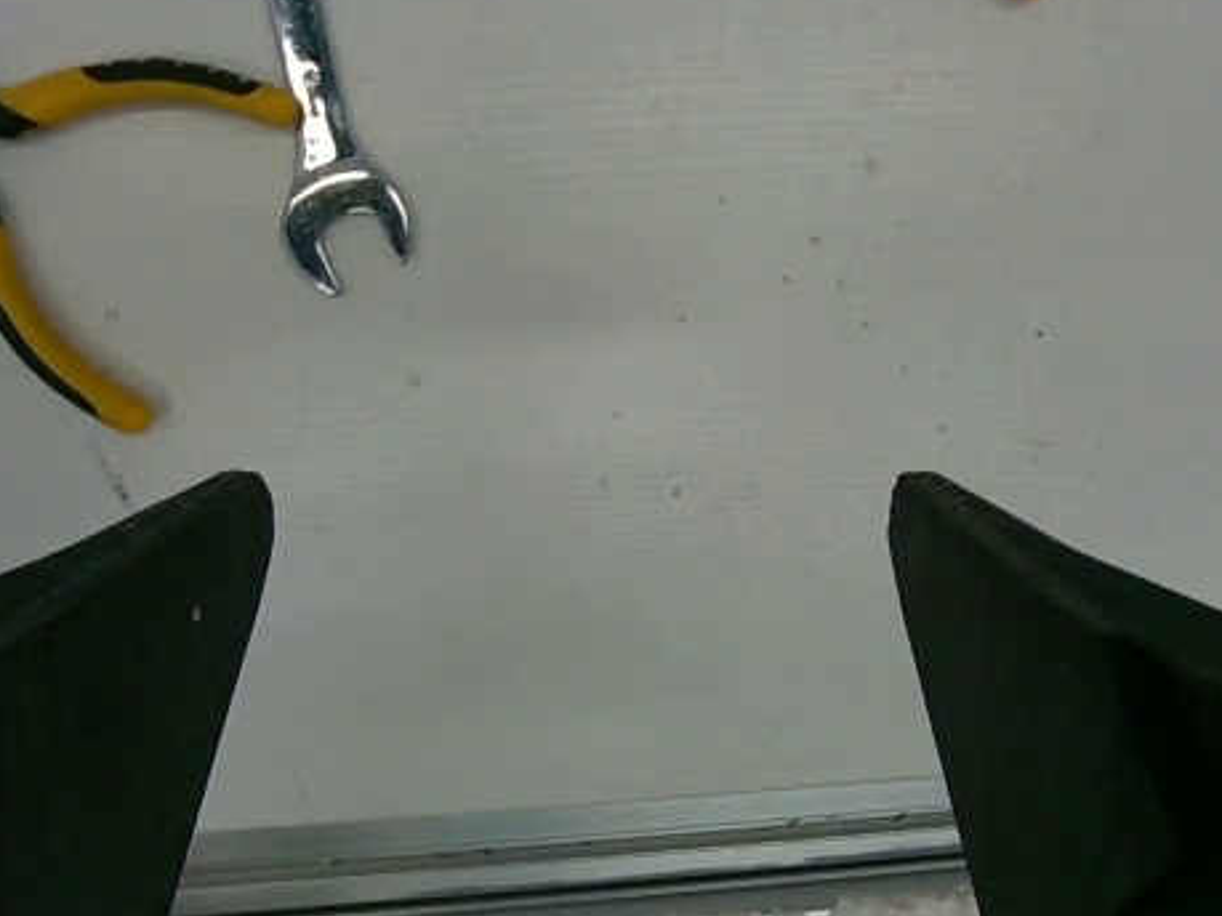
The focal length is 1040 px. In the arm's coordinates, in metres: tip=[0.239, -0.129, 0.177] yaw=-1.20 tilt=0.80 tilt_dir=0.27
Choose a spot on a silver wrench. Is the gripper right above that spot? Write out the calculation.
Silver wrench: pixel (299, 19)
Going straight down, the gripper lands at: (546, 382)
Error right in the image: about -0.071 m
Error up in the image: about 0.109 m
Image right, in the arm's axes = (cos(yaw), sin(yaw)) = (cos(-1.20), sin(-1.20)) = (0.362, -0.932)
Image up, in the arm's axes = (-sin(yaw), cos(yaw)) = (0.932, 0.362)
Move = error right * image right + error up * image up = -0.071 * (0.362, -0.932) + 0.109 * (0.932, 0.362) = (0.076, 0.106) m
New position = tip + move = (0.239, -0.129) + (0.076, 0.106) = (0.315, -0.023) m
Distance to move = sqrt(0.076^2 + 0.106^2) = 0.130 m
Lined up (within 0.02 m)? 0.130 >= 0.02, so no
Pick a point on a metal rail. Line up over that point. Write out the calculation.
Metal rail: pixel (560, 850)
Going straight down, the gripper lands at: (546, 382)
Error right in the image: about 0.004 m
Error up in the image: about -0.159 m
Image right, in the arm's axes = (cos(yaw), sin(yaw)) = (cos(-1.20), sin(-1.20)) = (0.362, -0.932)
Image up, in the arm's axes = (-sin(yaw), cos(yaw)) = (0.932, 0.362)
Move = error right * image right + error up * image up = 0.004 * (0.362, -0.932) + (-0.159) * (0.932, 0.362) = (-0.147, -0.061) m
New position = tip + move = (0.239, -0.129) + (-0.147, -0.061) = (0.092, -0.190) m
Distance to move = sqrt((-0.147)^2 + (-0.061)^2) = 0.159 m
Lined up to begin with (within 0.02 m)? 0.159 >= 0.02, so no
